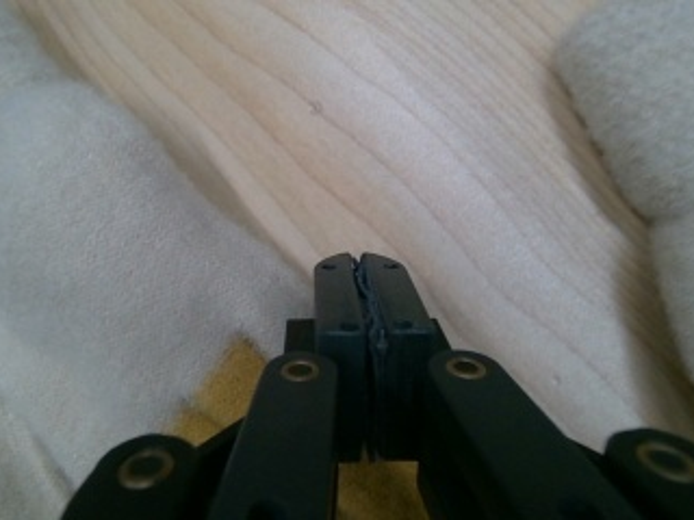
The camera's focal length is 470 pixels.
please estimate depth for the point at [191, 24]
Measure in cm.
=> Approximately 13.9 centimeters.
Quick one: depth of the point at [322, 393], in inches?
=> Approximately 2.5 inches.
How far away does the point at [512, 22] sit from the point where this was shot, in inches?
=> Approximately 5.3 inches.
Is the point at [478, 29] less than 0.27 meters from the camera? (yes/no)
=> Yes.
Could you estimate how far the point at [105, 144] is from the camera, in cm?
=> Approximately 10.8 centimeters.
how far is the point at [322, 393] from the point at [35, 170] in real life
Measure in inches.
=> Approximately 3.5 inches.
